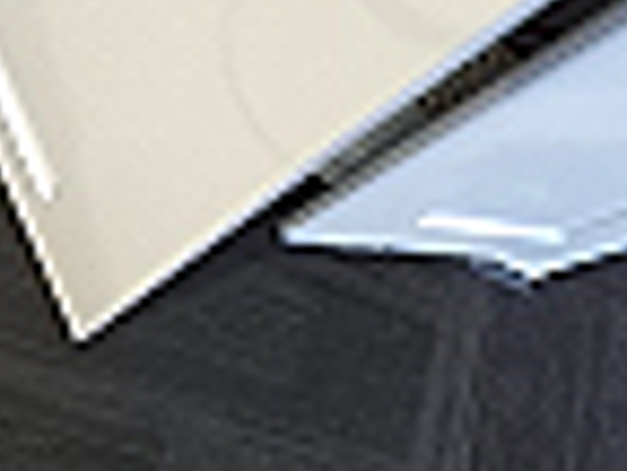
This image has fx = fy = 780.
* **the point at (474, 266) compared to the point at (178, 449), nearer:** the point at (178, 449)
* **the point at (82, 414) compared to the point at (317, 257), nearer:** the point at (82, 414)
* **the point at (509, 440) compared to the point at (535, 152), nearer:** the point at (535, 152)
